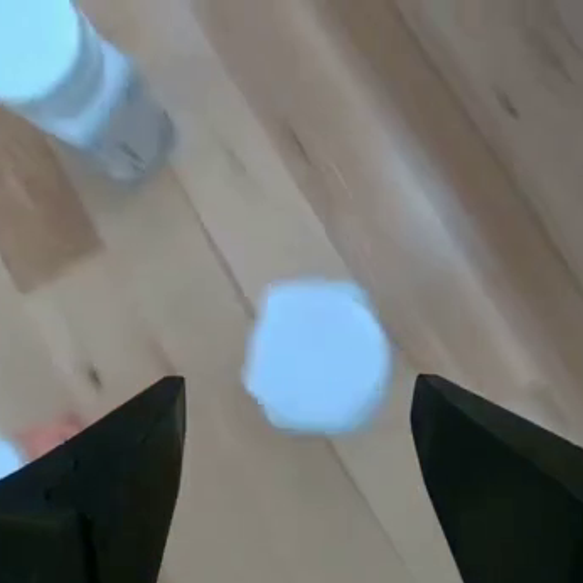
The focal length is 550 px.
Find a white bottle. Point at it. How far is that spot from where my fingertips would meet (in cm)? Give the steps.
Where the fingertips would meet: pixel (302, 400), depth ≈ 10.9 cm
White bottle: pixel (48, 68), depth ≈ 16.6 cm
Ahead = object depth − fingertip depth = 16.6 − 10.9 = 5.7 cm
Right of the fingertips ≈ -7.2 cm
Down from the fingertips ≈ -9.2 cm
Distance = √(ahead² + right² + down²) = √(5.7² + (-7.2)² + (-9.2)²) = 13.0 cm
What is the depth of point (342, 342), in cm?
15.2
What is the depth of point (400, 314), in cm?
23.3
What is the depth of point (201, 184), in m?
0.245
